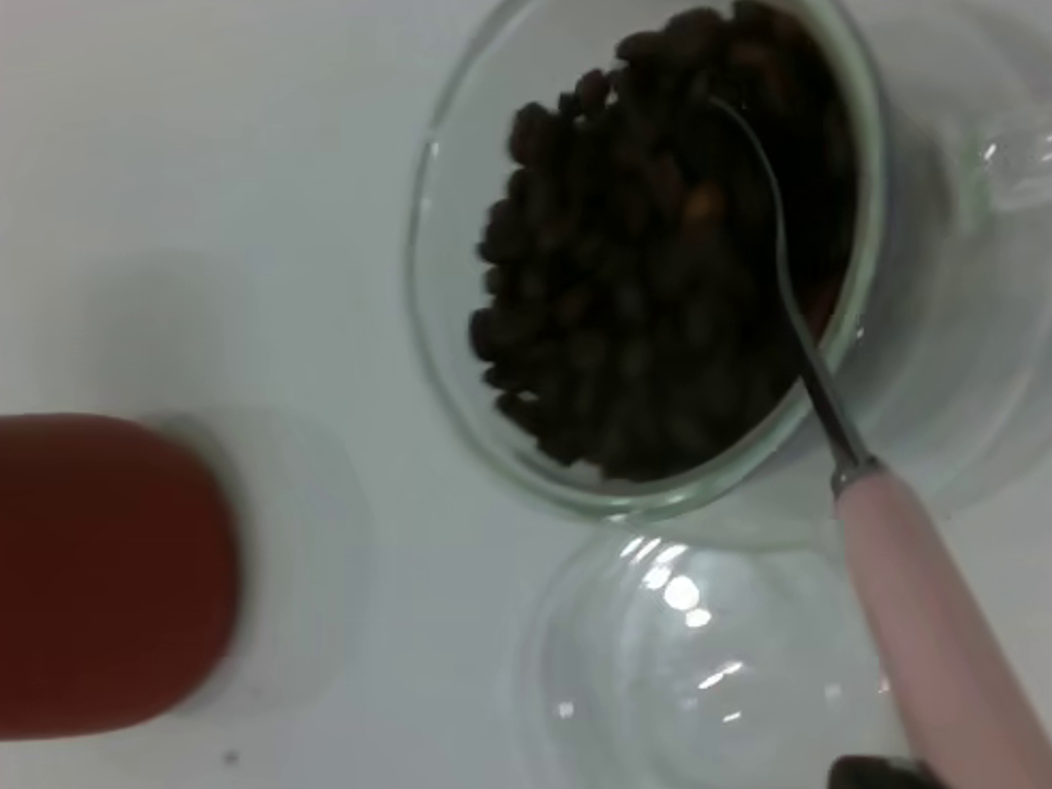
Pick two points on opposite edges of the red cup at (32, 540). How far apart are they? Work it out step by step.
Actual size ≈ 8.6 cm
Edge pixels: (32, 415), (32, 736)
Size in the image = 736 - 415 = 321 px
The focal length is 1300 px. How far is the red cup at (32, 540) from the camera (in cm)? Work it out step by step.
Depth = focal length * actual size / size in the image = 1300 * 8.6 / 321 = 34.8 cm
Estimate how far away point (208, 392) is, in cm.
38.5
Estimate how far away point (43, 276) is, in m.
0.444
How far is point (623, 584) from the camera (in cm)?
28.8
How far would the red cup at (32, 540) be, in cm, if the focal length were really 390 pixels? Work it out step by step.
Depth = focal length * actual size / size in the image = 390 * 8.6 / 321 = 10.4 cm
